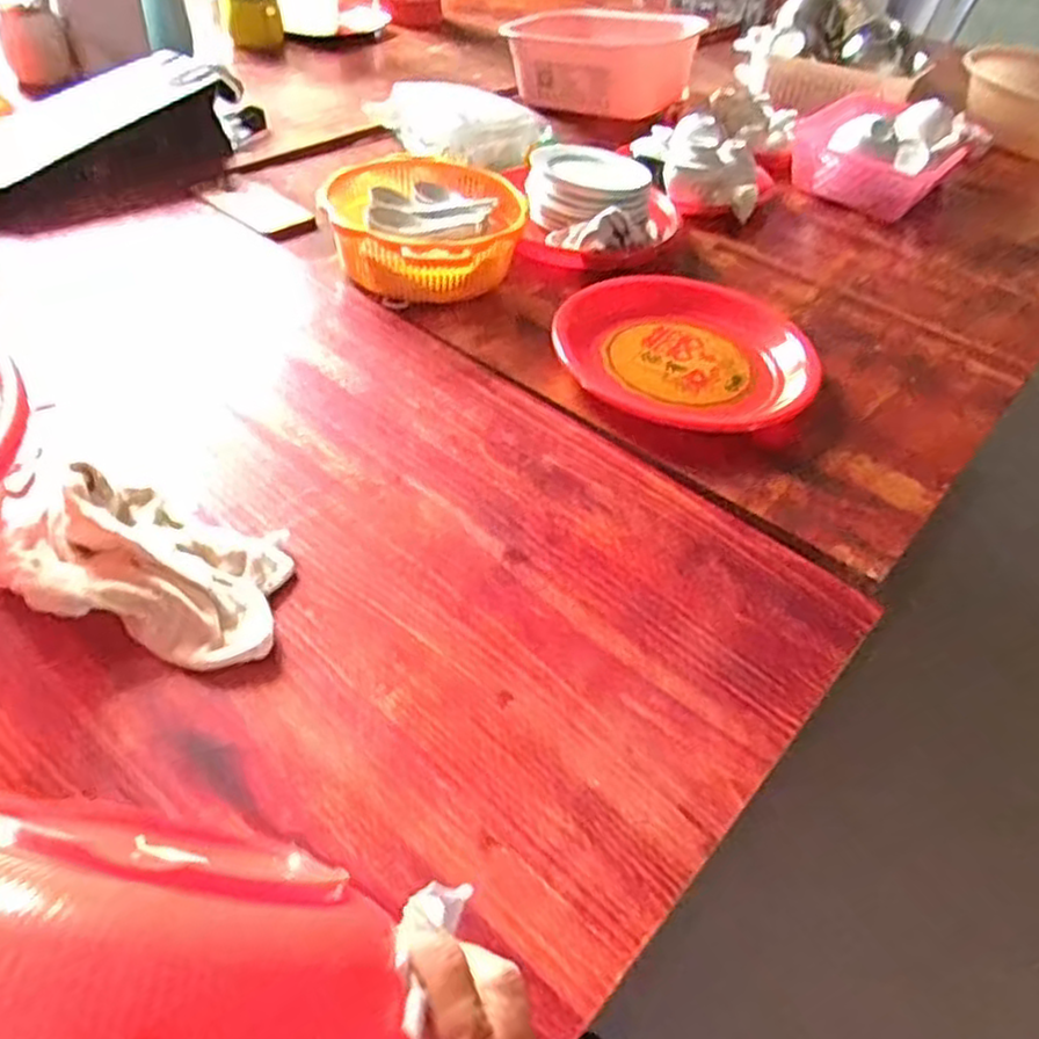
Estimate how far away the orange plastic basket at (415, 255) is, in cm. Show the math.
Opposite edges: (318, 207), (526, 207)
Real size ≈ 22.7 cm
Size in the image = 526 - 318 = 208 px
Focal length ≈ 850 px
Depth = focal length × real size / size in the image = 850 × 22.7 / 208 = 92.8 cm
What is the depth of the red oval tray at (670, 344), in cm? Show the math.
Opposite edges: (551, 325), (821, 384)
Real size ≈ 27.4 cm
Size in the image = √((821 - 551)² + (384 - 325)²) = 276 px
Depth = focal length × real size / size in the image = 850 × 27.4 / 276 = 84.4 cm
